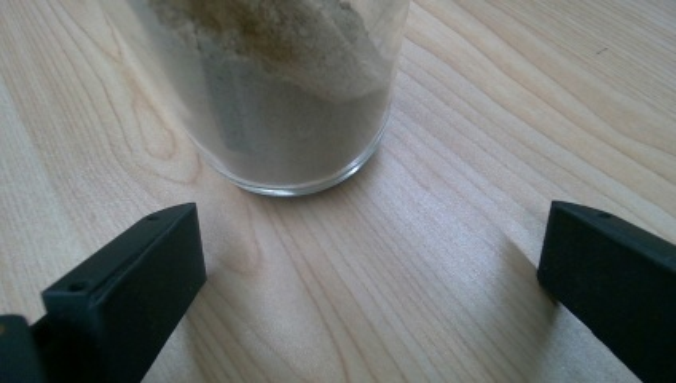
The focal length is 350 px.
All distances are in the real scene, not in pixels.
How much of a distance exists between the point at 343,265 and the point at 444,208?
0.047 metres

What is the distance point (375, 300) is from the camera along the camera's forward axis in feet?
0.407

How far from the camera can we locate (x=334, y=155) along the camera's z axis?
11.7 centimetres

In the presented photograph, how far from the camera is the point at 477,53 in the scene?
18.1cm

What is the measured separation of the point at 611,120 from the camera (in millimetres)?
161

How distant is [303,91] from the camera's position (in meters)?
0.089

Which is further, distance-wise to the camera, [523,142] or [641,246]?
[523,142]

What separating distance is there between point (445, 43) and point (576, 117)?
0.242ft

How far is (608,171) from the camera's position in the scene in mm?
148

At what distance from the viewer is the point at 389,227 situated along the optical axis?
0.449ft

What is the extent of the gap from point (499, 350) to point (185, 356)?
0.347 feet

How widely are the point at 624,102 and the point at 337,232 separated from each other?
153 millimetres

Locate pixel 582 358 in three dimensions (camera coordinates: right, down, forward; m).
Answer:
(0.083, 0.056, 0.116)

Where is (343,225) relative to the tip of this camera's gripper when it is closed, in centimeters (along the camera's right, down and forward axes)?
(-0.6, 0.7, 2.5)

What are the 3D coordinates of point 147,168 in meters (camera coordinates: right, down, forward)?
(-0.082, -0.010, 0.149)

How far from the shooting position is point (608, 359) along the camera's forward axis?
115 mm

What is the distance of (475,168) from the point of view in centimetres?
14.9

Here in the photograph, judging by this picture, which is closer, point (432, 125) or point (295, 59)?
point (295, 59)

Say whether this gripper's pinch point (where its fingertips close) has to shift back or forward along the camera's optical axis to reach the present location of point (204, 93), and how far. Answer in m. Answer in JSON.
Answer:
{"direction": "back", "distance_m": 0.027}

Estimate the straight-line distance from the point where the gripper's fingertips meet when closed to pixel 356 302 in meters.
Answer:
0.035

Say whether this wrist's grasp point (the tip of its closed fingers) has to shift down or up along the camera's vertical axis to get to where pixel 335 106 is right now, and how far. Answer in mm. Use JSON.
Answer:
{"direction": "up", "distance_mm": 31}

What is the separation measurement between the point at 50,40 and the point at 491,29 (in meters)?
0.239

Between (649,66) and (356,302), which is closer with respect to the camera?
(356,302)

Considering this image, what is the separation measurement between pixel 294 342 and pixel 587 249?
9.0 centimetres

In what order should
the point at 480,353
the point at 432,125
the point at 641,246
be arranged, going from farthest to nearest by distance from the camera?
1. the point at 432,125
2. the point at 480,353
3. the point at 641,246

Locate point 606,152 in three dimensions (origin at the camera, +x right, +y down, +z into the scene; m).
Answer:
(0.120, -0.017, 0.153)

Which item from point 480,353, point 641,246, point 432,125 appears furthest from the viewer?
point 432,125
